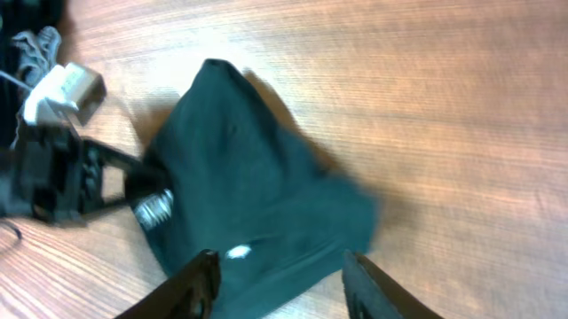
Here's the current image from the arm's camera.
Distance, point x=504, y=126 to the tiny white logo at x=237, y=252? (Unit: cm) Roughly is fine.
20
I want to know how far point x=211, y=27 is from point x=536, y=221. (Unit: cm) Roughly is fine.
28
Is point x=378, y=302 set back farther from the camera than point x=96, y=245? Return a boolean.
False
